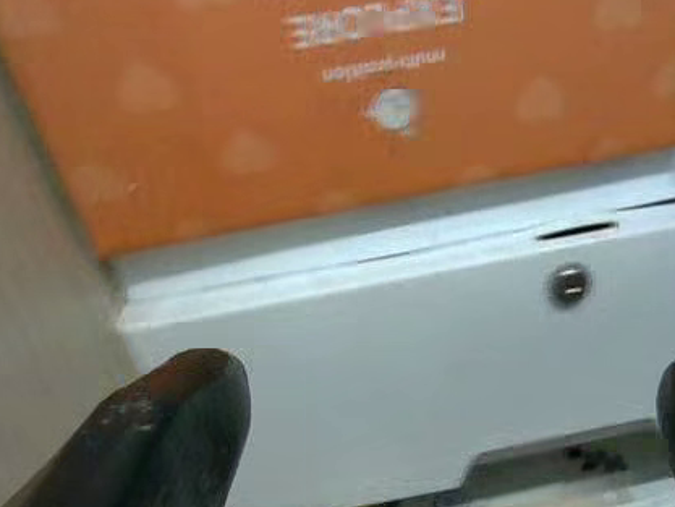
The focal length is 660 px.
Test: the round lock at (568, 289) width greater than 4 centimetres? no
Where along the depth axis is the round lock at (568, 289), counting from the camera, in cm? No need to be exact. 32 centimetres
